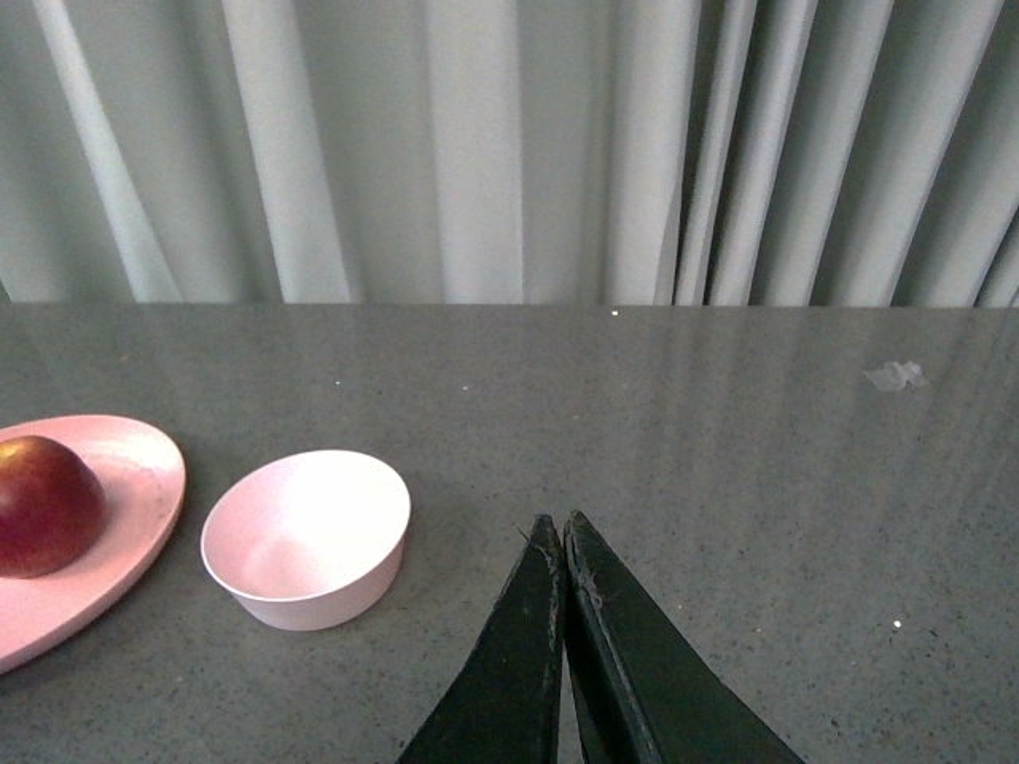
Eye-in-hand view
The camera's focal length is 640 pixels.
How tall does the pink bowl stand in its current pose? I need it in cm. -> 4 centimeters.
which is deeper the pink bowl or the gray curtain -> The gray curtain.
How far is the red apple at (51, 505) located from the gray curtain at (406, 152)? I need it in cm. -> 45 centimeters.
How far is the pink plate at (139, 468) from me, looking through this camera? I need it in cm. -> 47 centimeters.
